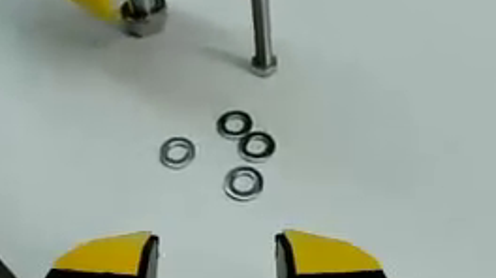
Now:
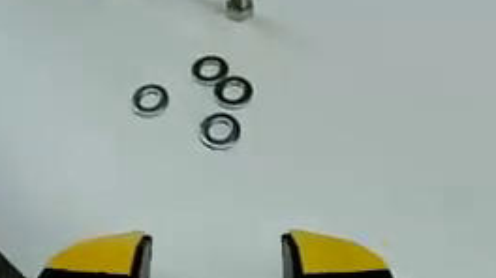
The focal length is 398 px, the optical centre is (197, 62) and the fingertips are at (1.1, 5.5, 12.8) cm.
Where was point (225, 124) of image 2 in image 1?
[249, 177]
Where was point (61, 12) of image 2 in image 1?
[90, 62]
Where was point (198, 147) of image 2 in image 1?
[222, 199]
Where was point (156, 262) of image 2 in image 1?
[164, 274]
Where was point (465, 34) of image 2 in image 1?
[479, 84]
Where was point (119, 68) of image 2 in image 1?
[146, 121]
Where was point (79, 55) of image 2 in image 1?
[108, 106]
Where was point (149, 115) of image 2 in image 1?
[176, 167]
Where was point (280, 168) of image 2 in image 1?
[301, 218]
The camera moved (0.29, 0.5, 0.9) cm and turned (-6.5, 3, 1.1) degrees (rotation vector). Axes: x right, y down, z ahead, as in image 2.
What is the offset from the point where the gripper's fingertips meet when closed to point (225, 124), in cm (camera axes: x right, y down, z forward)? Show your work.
Match in image 1: (249, 177)
Lens distortion: small
Corrected for the turn = (249, 177) rotated by (6.5, -3, -1.1) degrees = (229, 128)
Disparity in x = 229 - 225 = 4 px, too small to triangulate
Depth by eye ~ 19.1 cm
Right of the camera = (x - centre x) * depth / focal length = (225 - 197) * 19.1 / 398 = 1.3 cm
Down from the camera = (y - centre y) * depth / focal length = (124 - 62) * 19.1 / 398 = 3.0 cm
From the fingertips = (right, down, depth) - fingertips = (1.3, 3.0, 19.1) - (1.1, 5.5, 12.8) = (0.2, -2.5, 6.3) cm
Between the fingers? no
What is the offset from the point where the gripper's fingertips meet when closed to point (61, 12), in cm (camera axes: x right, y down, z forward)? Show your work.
Match in image 1: (90, 62)
Lens distortion: small
Corrected for the turn = (90, 62) rotated by (6.5, -3, -1.1) degrees = (66, 19)
Disparity in y = 19 - 12 = 7 px, too small to triangulate
Depth by eye ~ 26.9 cm
Right of the camera ~ -9.7 cm
Down from the camera ~ -3.6 cm
From the fingertips = (right, down, depth) - fingertips = (-9.7, -3.6, 26.9) - (1.1, 5.5, 12.8) = (-10.8, -9.1, 14.1) cm
Between the fingers? no
